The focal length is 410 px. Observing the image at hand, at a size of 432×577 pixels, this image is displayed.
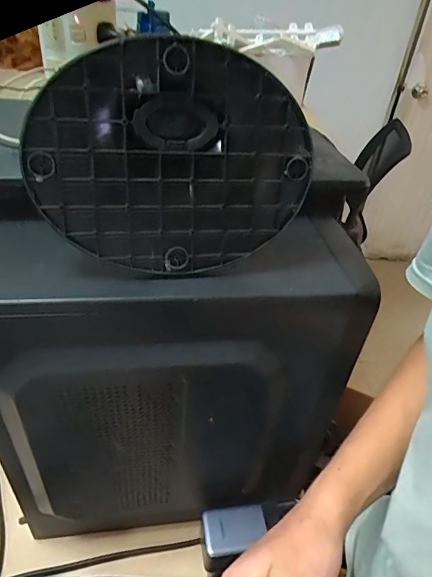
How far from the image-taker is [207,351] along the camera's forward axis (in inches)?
14.21

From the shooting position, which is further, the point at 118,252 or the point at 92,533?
the point at 92,533

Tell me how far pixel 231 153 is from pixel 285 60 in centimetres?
64.3

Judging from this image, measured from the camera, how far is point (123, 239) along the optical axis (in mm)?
329

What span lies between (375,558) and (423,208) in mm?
1991

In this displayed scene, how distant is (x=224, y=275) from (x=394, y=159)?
1100 millimetres

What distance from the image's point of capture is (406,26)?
1711mm

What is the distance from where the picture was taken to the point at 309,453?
0.493 m

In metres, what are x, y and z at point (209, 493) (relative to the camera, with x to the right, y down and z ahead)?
(-0.008, 0.260, 0.524)

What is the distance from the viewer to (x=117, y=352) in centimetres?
35.1

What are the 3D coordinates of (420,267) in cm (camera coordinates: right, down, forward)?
(18.0, -1.8, 36.3)

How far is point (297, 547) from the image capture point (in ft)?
0.961

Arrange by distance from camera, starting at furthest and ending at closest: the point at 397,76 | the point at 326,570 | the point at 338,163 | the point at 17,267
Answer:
the point at 397,76 → the point at 338,163 → the point at 17,267 → the point at 326,570

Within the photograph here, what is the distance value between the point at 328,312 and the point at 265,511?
27.9 cm

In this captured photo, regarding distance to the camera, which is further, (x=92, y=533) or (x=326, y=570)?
(x=92, y=533)

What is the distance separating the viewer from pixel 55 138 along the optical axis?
296 millimetres

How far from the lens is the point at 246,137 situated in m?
0.314

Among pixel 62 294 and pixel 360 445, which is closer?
pixel 62 294

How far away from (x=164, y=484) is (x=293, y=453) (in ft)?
0.518

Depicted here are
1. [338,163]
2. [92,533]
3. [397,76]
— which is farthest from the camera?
[397,76]

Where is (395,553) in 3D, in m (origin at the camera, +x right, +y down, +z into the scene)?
(0.131, 0.193, 0.301)

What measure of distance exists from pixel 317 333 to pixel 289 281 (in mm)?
60

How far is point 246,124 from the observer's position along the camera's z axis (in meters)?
0.310
